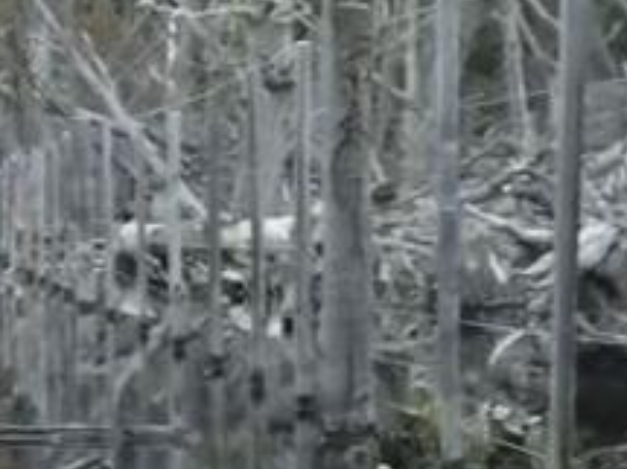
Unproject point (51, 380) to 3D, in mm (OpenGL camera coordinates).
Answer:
(-1630, -904, -14630)

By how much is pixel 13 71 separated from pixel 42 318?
676 cm

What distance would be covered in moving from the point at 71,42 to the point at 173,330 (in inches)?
278

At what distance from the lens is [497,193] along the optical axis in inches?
552

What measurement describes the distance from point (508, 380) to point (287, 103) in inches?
146

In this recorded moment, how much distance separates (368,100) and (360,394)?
1.29 m

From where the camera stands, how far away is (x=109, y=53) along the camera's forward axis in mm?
28285

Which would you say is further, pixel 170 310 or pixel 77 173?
pixel 77 173

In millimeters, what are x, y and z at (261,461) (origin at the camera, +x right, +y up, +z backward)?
(-230, -997, -10341)

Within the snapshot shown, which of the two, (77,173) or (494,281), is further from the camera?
(77,173)

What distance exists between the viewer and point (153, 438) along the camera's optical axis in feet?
36.7

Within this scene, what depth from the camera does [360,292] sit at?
10193 mm

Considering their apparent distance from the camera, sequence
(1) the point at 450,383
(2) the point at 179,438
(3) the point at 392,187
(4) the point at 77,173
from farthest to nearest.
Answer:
1. (4) the point at 77,173
2. (3) the point at 392,187
3. (2) the point at 179,438
4. (1) the point at 450,383

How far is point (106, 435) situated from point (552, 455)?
4031 millimetres

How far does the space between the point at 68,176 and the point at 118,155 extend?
1088 mm

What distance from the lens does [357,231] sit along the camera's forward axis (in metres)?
10.0

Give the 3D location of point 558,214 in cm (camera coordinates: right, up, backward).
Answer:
(79, 7, -757)

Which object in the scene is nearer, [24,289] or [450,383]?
[450,383]

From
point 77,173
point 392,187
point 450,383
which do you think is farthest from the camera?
point 77,173

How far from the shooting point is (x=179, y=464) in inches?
413

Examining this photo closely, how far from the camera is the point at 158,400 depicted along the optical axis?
42.9ft

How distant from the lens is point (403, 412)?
10544 mm

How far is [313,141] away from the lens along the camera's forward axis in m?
11.9
